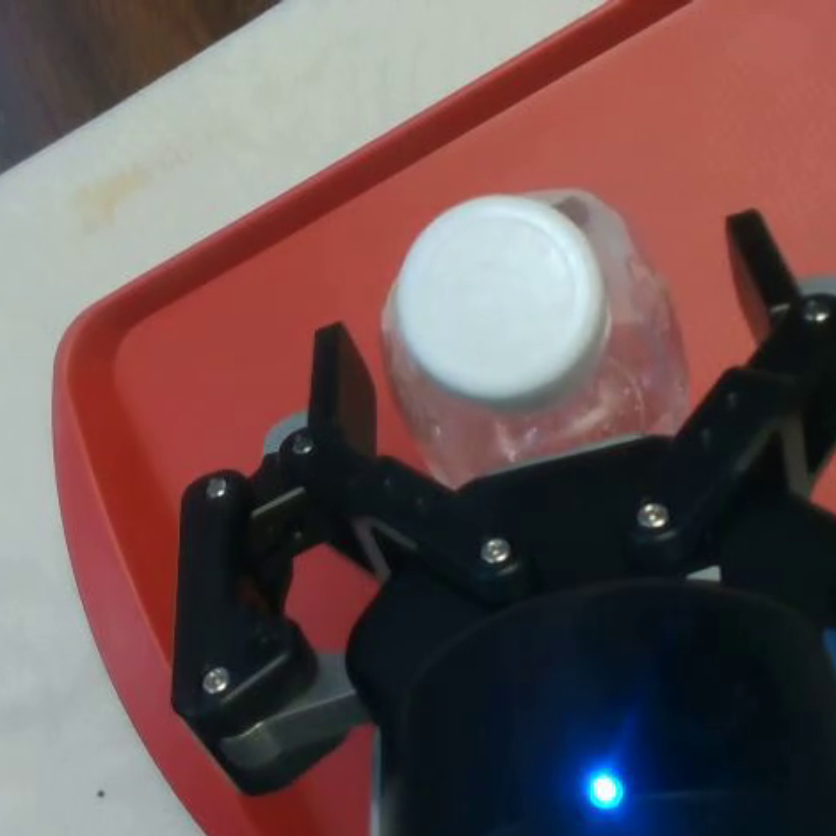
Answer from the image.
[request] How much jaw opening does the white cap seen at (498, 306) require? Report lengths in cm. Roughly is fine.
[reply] 3
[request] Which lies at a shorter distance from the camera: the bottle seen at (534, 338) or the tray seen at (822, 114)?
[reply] bottle
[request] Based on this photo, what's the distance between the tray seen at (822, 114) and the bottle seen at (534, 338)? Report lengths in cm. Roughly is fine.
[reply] 26
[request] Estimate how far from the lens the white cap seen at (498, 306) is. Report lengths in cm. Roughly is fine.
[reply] 17
